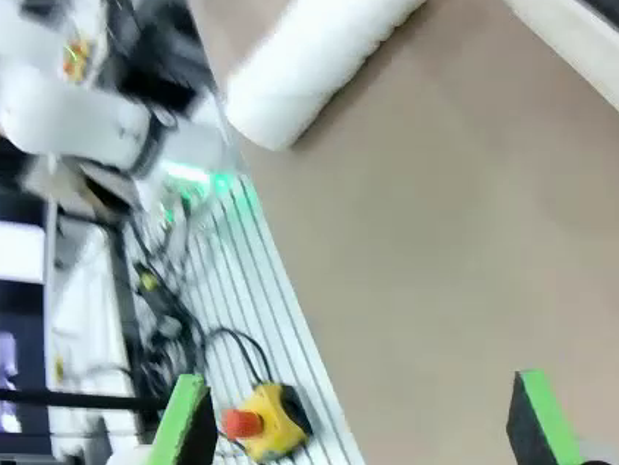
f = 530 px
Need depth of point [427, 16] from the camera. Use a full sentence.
Point [427, 16] has a depth from the camera of 455 millimetres.

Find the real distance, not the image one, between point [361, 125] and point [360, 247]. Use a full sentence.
The segment joining point [361, 125] and point [360, 247] has a length of 117 millimetres.

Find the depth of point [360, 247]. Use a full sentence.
Point [360, 247] is at a depth of 454 millimetres.

